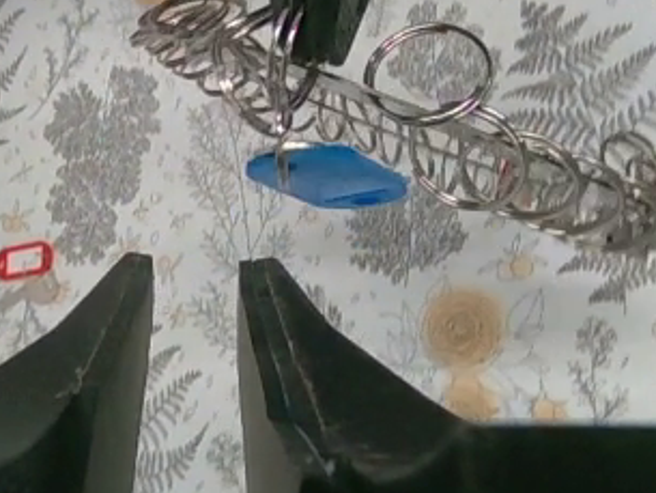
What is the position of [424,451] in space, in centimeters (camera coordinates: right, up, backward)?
(0.8, -1.6, -7.1)

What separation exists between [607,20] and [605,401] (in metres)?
0.18

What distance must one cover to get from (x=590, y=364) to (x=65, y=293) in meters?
0.31

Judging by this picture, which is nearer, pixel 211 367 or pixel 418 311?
pixel 418 311

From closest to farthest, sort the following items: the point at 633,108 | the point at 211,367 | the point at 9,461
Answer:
the point at 9,461
the point at 633,108
the point at 211,367

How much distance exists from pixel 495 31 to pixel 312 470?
0.41 metres

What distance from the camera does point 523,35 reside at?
1.446ft

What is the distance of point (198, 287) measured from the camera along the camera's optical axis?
0.49 meters

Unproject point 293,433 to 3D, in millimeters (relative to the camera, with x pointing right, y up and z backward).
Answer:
(-3, -17, -77)

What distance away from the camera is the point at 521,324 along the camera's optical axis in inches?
16.85

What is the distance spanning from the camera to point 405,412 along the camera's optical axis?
83 mm

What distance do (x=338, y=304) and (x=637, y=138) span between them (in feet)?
0.55

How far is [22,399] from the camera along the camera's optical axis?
0.266 feet

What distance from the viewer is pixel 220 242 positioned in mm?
487

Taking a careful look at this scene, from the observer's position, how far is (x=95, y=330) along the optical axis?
0.10 m

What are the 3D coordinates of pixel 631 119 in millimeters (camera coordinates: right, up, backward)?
(144, 62, -421)

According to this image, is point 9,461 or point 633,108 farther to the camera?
point 633,108

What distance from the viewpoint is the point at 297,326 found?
0.11m

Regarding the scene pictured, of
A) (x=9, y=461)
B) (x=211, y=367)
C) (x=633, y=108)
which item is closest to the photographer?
(x=9, y=461)

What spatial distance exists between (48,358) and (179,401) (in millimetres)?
404

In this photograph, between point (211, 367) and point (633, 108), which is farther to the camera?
point (211, 367)

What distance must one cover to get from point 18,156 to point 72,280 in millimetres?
99

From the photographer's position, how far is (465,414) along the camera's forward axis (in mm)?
433
